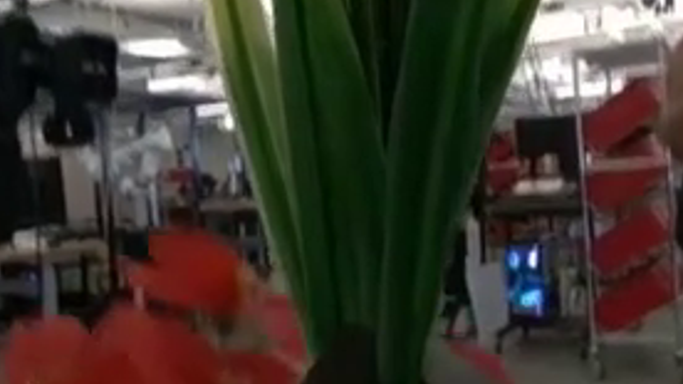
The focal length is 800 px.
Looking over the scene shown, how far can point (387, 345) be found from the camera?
0.315 feet

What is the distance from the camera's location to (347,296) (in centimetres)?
10.2

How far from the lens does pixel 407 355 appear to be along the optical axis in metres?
0.092

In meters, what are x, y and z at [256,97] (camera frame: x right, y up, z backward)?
(-0.012, 0.013, -0.109)

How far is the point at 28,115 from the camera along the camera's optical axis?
675 mm

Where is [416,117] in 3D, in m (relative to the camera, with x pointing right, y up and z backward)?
(0.009, 0.009, -0.096)

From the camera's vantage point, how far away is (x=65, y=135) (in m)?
0.698

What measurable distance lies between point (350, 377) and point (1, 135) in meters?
0.646

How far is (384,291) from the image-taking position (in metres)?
0.095

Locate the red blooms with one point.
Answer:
[132, 375]

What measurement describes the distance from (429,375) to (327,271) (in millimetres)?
20

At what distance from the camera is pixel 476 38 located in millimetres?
97

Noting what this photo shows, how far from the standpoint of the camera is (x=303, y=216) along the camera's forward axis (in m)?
0.103
